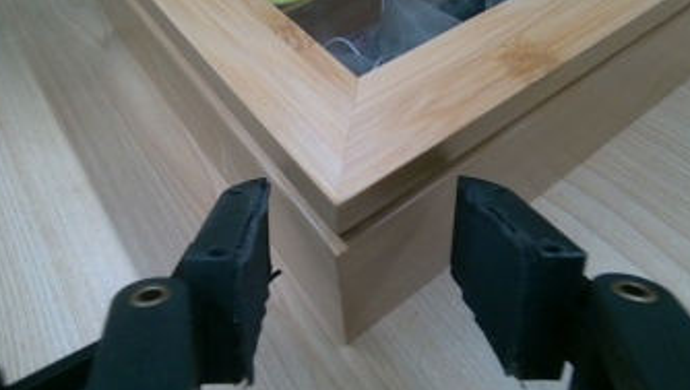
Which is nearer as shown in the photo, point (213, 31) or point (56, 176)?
point (213, 31)

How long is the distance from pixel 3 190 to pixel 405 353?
0.623 ft

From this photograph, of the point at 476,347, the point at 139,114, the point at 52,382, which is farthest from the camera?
the point at 139,114

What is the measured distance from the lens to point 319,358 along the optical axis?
15.6 centimetres

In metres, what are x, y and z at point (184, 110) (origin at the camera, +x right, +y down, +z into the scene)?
(-0.068, -0.036, 0.186)

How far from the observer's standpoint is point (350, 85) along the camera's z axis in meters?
0.097

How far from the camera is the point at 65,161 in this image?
204 mm

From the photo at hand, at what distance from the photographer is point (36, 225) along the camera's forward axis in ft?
0.610

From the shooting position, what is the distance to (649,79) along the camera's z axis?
0.573 ft

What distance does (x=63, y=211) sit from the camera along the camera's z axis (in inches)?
7.45

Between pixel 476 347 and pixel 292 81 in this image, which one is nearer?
pixel 292 81

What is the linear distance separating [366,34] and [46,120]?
0.558ft

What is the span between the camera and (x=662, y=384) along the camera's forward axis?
5.3cm

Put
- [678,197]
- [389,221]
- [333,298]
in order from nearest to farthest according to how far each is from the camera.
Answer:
[389,221] < [333,298] < [678,197]

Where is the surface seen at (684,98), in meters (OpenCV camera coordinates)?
(0.160, -0.046, 0.216)

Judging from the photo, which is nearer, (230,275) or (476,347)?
(230,275)

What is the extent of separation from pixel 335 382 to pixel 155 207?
104 mm

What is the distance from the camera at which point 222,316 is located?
70 mm

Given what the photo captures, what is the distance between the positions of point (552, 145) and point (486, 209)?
77mm

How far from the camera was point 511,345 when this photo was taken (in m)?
0.077

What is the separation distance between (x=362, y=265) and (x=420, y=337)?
0.242 feet

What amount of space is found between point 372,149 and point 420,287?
0.089 m

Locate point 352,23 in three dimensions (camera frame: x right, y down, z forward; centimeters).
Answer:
(0.2, -6.2, 16.1)
